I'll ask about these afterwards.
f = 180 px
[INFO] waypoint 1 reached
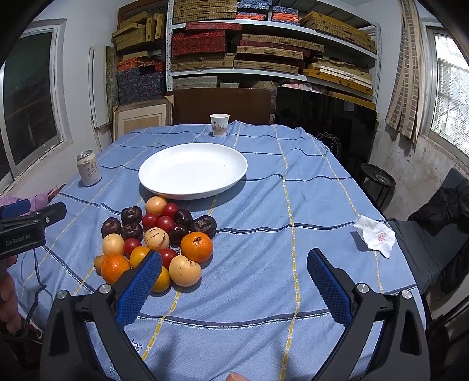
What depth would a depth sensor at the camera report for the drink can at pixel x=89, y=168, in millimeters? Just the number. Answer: 363
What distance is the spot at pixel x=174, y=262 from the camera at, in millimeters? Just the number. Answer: 204
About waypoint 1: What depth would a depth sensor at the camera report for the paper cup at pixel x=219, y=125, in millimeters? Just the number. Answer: 625
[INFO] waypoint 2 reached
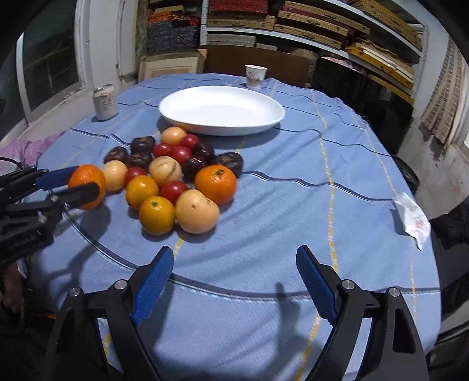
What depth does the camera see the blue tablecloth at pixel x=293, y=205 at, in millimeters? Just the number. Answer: 208
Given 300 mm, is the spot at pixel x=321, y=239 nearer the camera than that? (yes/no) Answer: yes
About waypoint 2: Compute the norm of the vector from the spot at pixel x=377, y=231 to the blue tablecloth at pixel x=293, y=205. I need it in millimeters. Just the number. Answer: 128
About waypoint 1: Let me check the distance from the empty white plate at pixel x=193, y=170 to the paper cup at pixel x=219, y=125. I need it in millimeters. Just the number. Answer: 281
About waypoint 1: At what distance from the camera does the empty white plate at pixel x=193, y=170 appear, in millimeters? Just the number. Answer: 436
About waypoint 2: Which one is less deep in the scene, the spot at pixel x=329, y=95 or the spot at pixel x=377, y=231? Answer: spot at pixel x=377, y=231
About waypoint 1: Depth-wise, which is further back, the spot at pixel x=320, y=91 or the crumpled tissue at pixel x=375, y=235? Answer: spot at pixel x=320, y=91
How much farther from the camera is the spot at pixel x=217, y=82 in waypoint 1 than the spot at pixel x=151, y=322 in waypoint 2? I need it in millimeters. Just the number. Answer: 1184
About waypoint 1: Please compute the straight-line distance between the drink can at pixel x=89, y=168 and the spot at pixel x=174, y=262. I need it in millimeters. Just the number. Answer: 391
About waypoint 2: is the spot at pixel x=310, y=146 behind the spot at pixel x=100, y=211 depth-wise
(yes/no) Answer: yes
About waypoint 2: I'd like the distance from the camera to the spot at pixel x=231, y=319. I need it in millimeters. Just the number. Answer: 117
